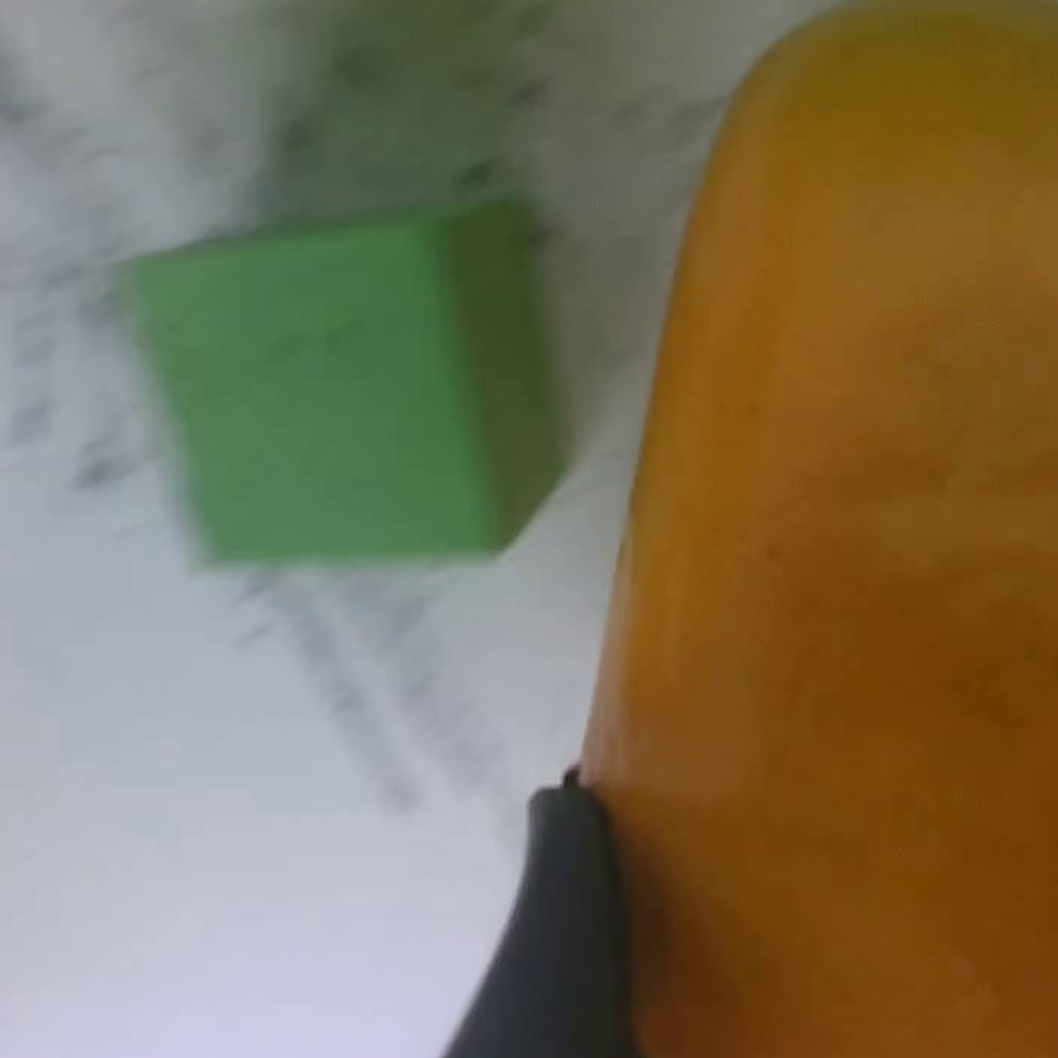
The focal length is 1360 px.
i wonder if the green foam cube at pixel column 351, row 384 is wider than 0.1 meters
No.
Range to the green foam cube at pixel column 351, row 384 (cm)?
It's roughly 13.4 centimeters from the lens.
